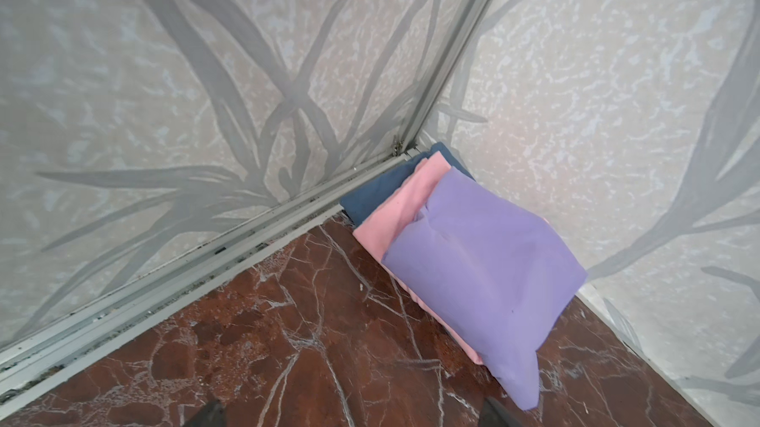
(1) Would the gripper be moving away from the pink tee at (399, 219) if it traveled left?
[A] Yes
[B] No
Solution: A
(2) Assess: does a 20 cm forward motion of the gripper take the fingertips past the pink tee at (399, 219)?
[A] No
[B] Yes
Solution: A
(3) If we want the gripper closer to the lilac tee at (482, 273), do we nudge it right or left?
[A] right
[B] left
Solution: A
